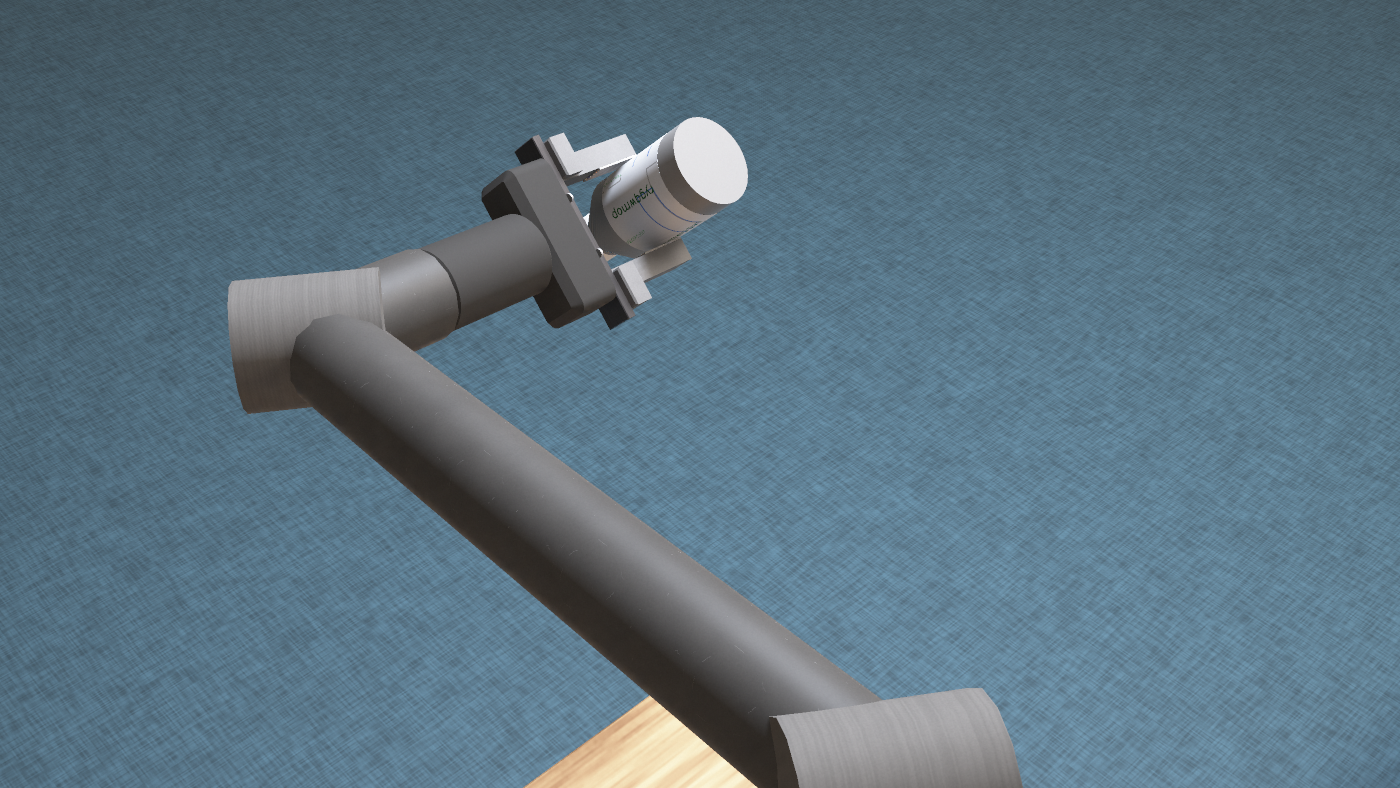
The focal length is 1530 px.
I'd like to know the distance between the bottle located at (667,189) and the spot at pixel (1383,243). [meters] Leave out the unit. 2.08
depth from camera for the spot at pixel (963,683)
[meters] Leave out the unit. 1.84
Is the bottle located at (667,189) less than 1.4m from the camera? yep
